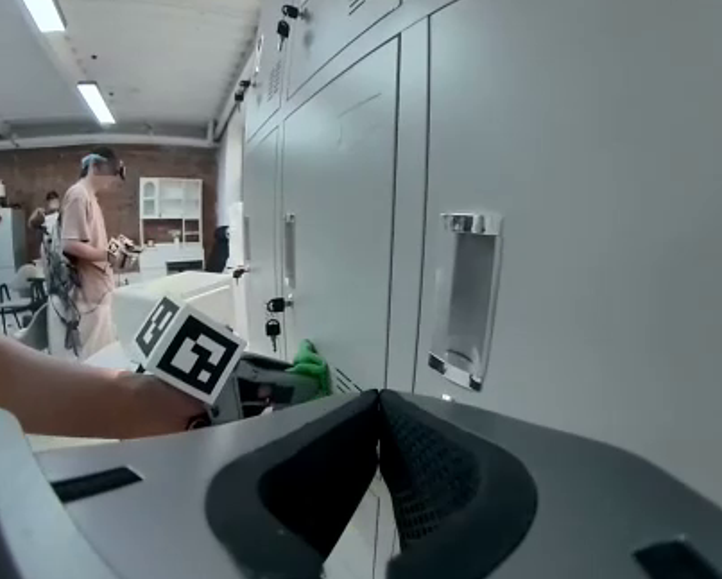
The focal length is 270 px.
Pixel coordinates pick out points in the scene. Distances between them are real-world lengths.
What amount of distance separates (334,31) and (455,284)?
322 millimetres

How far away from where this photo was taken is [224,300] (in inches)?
44.74

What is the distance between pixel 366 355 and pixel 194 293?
93.1cm

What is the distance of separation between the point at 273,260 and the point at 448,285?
36.6cm

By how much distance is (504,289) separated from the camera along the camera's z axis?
0.136 m

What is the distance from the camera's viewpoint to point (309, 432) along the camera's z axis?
0.079 m

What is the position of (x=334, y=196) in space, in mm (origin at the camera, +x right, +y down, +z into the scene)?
(-29, -96, 271)

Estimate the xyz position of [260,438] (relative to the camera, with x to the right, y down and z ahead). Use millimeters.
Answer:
(-30, 44, 75)

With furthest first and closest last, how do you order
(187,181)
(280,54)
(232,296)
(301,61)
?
(187,181), (232,296), (280,54), (301,61)

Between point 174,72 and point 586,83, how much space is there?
12.580ft

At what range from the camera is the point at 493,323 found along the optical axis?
144mm

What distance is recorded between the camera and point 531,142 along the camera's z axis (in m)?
0.109

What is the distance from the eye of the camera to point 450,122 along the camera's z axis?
0.475ft

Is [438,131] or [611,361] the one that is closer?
[611,361]

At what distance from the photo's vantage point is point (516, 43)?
0.322 feet

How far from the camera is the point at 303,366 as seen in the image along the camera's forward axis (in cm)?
32.7

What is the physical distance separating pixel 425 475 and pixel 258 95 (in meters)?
0.689

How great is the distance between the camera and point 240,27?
166.6 cm

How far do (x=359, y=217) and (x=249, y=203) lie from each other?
1.469ft

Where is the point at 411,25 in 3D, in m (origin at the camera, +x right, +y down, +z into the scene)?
(0.036, -0.203, 0.151)

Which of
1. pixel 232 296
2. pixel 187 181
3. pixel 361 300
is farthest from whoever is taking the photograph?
pixel 187 181

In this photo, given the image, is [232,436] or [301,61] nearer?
[232,436]
